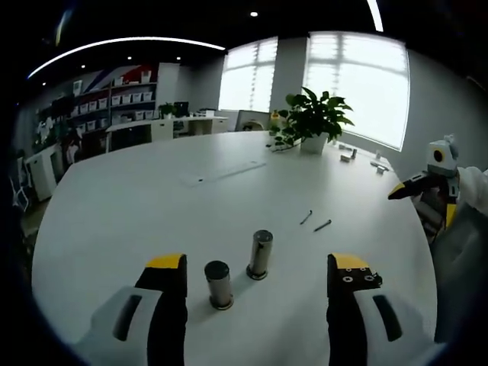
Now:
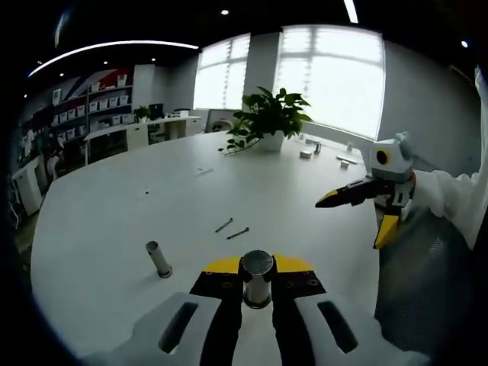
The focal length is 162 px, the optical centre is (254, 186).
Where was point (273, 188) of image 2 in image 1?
[331, 186]
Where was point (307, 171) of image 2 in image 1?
[349, 173]
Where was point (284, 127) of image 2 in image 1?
[329, 129]
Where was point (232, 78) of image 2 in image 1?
[259, 80]
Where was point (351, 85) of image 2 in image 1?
[377, 94]
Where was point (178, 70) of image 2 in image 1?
[204, 70]
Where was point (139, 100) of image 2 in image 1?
[164, 97]
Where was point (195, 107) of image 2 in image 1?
[220, 108]
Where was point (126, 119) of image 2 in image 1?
[150, 115]
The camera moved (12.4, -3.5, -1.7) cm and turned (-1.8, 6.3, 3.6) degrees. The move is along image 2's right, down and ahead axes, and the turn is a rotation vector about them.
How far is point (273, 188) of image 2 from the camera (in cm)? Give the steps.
Same point in image 1: (331, 186)
Lens distortion: too large to triangulate
Depth by eye ≈ 48.8 cm
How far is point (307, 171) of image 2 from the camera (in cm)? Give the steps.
Same point in image 1: (349, 173)
Lens distortion: too large to triangulate
Depth by eye ≈ 67.0 cm
